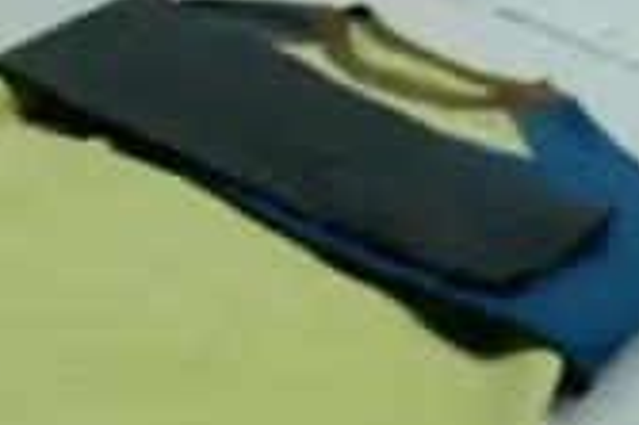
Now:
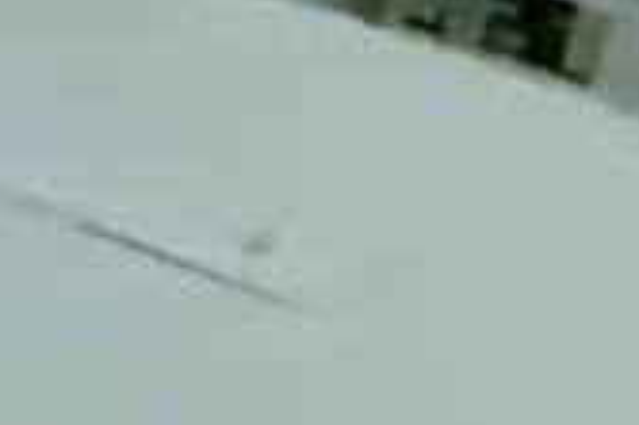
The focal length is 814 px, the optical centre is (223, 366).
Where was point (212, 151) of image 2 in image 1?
out of view
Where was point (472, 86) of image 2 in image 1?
out of view
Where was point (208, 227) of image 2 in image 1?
[578, 20]
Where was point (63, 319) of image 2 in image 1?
[504, 51]
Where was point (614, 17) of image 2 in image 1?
out of view
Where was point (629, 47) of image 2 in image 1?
out of view
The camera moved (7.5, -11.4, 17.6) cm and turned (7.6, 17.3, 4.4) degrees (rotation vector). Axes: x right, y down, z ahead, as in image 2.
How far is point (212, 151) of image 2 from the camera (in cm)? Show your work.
In image 1: out of view, so can't triangulate
Depth ≈ 46.1 cm
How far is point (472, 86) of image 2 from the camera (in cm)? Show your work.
In image 1: out of view, so can't triangulate
Depth ≈ 69.5 cm
